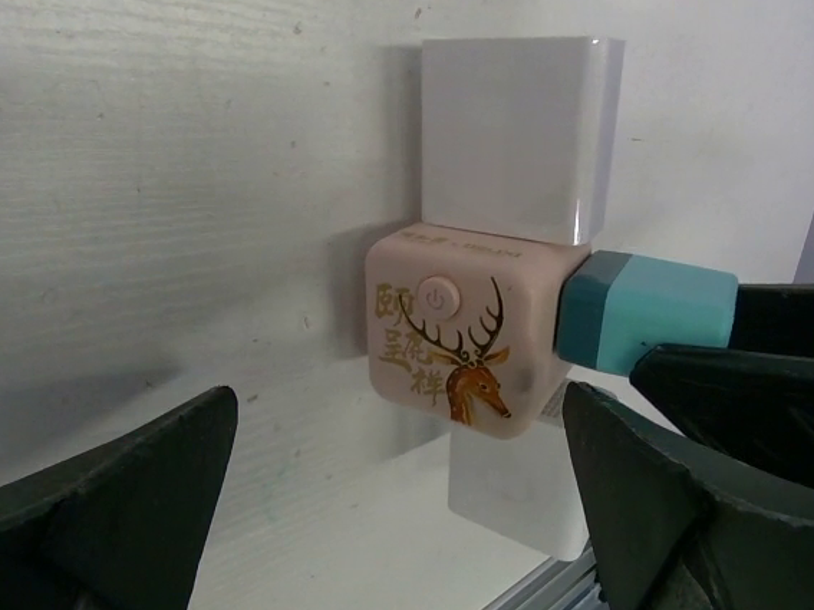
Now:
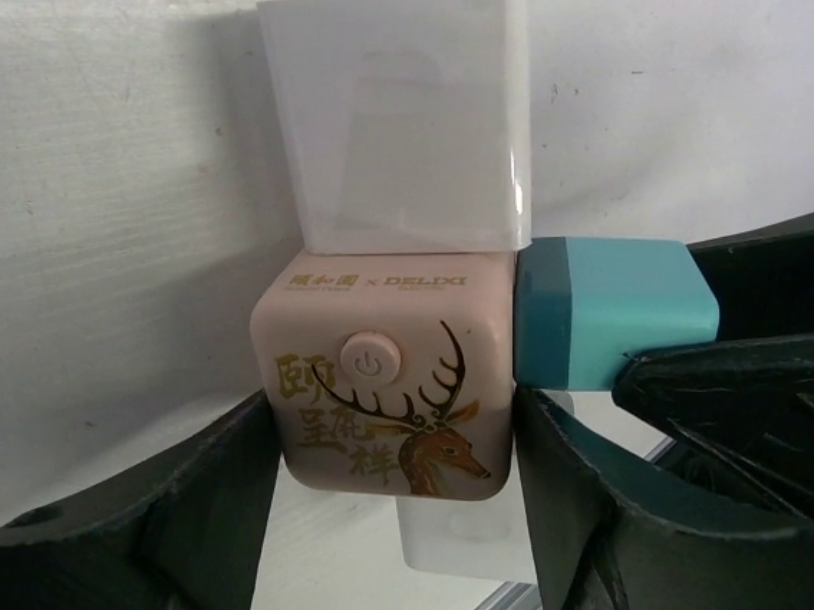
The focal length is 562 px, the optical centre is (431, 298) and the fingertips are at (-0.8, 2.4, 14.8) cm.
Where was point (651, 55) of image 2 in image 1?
[648, 126]
